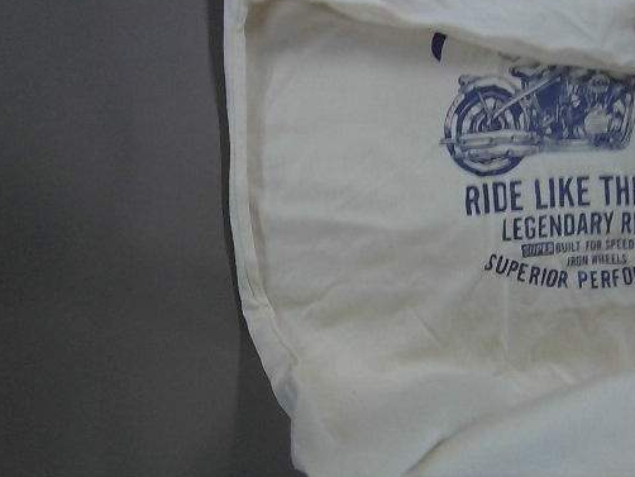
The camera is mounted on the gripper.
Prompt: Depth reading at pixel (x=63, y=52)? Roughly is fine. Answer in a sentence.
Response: The depth is 301 mm.

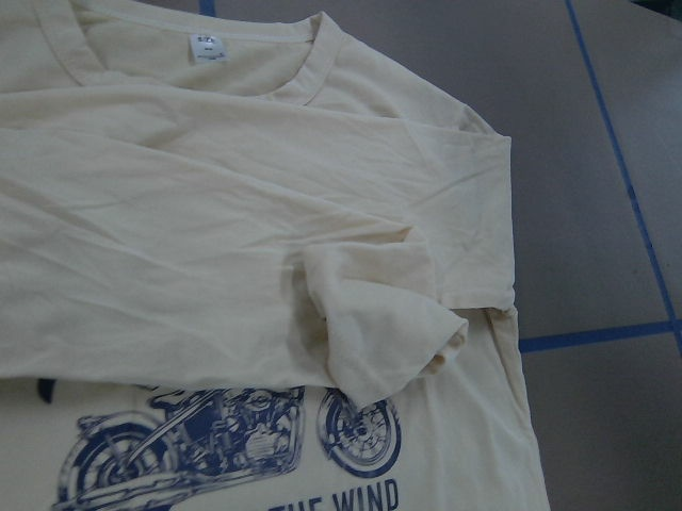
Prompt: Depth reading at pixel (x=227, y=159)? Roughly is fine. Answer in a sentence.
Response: The depth is 294 mm.

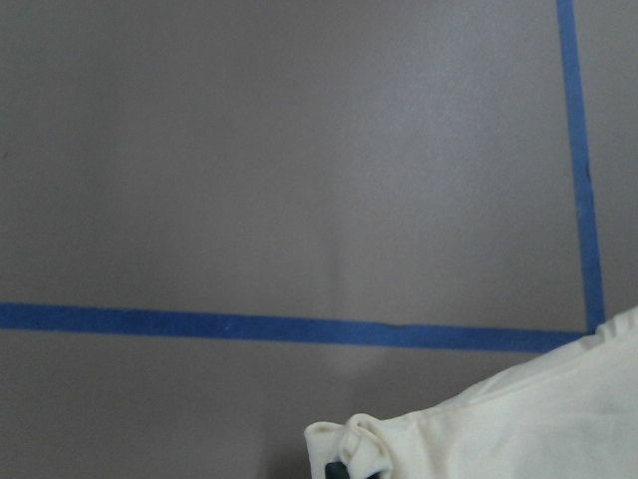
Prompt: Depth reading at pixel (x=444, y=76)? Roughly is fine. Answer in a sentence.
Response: The depth is 231 mm.

